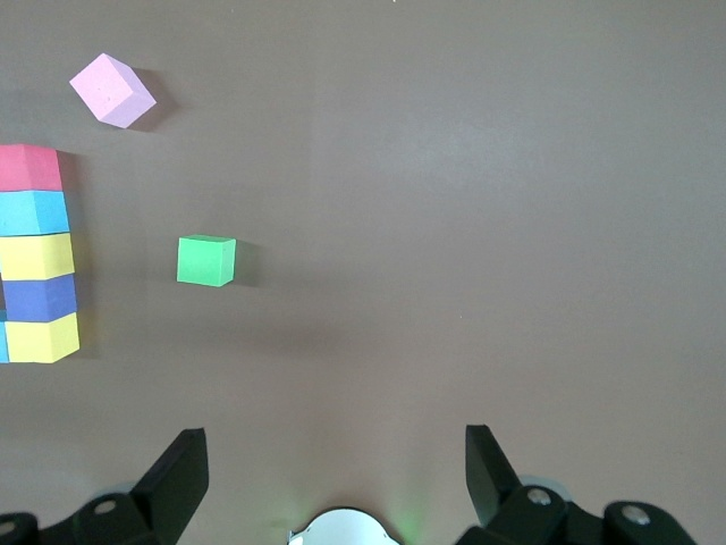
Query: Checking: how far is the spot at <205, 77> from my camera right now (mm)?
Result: 610 millimeters
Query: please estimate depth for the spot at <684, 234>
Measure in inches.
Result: 24.9 inches
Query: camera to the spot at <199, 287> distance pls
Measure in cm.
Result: 66.1 centimeters
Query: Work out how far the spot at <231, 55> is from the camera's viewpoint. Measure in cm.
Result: 60.4 centimeters
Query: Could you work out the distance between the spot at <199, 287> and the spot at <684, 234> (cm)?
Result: 72.0 centimeters
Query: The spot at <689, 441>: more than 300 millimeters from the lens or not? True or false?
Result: true
